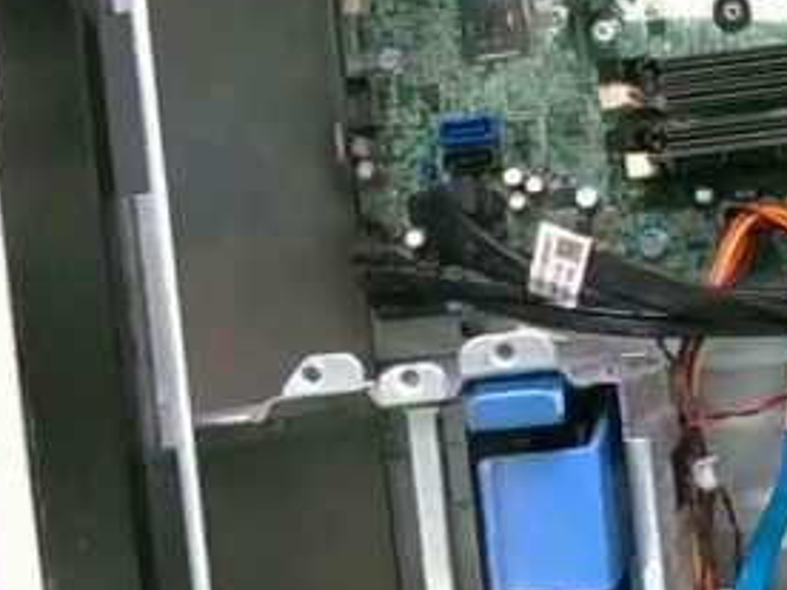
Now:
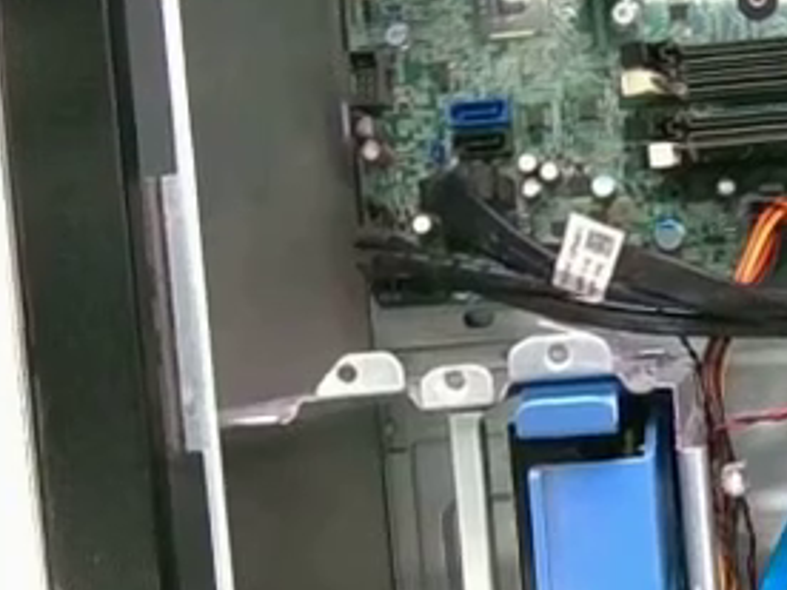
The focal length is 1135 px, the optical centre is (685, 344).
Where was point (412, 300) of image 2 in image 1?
[410, 312]
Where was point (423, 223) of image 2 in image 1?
[416, 238]
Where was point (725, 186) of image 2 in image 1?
[702, 194]
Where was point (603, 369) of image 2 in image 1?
[548, 364]
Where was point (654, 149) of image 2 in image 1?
[631, 160]
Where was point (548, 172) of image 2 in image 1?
[534, 185]
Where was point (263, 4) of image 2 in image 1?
[254, 34]
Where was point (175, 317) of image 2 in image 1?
[150, 324]
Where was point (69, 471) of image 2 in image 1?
[55, 468]
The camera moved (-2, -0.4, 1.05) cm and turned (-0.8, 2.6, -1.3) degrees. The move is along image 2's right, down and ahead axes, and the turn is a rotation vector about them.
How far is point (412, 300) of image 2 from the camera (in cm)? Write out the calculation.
Match in image 1: (410, 312)
Lens distortion: small
Without the rotation = (410, 312) rotated by (0.8, -2.6, 1.3) degrees = (356, 289)
Shift in x = 356 - 412 = -56 px
Pixels from centre = 356 - 685 = -329 px
Depth = (focal length * move right - pixels from centre * move ahead) / shift = (1135 * (-2) - (-329) * 1.05) / (-56) = (-2270 - (-345.45)) / (-56) = -1924.55 / (-56) = 34.4 cm
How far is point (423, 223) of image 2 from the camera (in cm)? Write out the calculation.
Match in image 1: (416, 238)
Lens distortion: small
Without the rotation = (416, 238) rotated by (0.8, -2.6, 1.3) degrees = (363, 214)
Shift in x = 363 - 423 = -60 px
Pixels from centre = 363 - 685 = -322 px
Depth = (focal length * move right - pixels from centre * move ahead) / shift = (1135 * (-2) - (-322) * 1.05) / (-60) = (-2270 - (-338.1)) / (-60) = -1931.9 / (-60) = 32.2 cm
